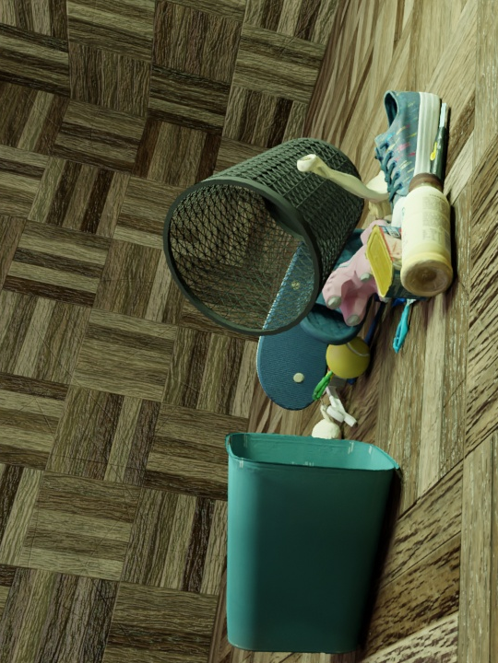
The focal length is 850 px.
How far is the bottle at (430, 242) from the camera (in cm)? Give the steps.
Edges: (426, 172), (426, 297)
True size parallel to the image plane ≈ 14.1 cm
Apparent size = 297 − 172 = 125 px
Distance from the camera = focal length × true size / apparent size = 850 × 14.1 / 125 = 95.9 cm
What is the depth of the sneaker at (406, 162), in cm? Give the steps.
Edges: (410, 91), (400, 227)
True size parallel to the image plane ≈ 18.0 cm
Apparent size = √((410 − 400)² + (227 − 91)²) = 136 px
Distance from the camera = focal length × true size / apparent size = 850 × 18.0 / 136 = 112.5 cm
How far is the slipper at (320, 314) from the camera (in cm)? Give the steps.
Edges: (361, 231), (304, 331)
True size parallel to the image plane ≈ 17.0 cm
Apparent size = √((361 − 304)² + (331 − 231)²) = 115 px
Distance from the camera = focal length × true size / apparent size = 850 × 17.0 / 115 = 125.7 cm
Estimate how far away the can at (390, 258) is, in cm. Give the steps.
Edges: (373, 226), (404, 299)
True size parallel to the image plane ≈ 9.4 cm
Apparent size = √((404 − 373)² + (299 − 226)²) = 79 px
Distance from the camera = focal length × true size / apparent size = 850 × 9.4 / 79 = 101.1 cm
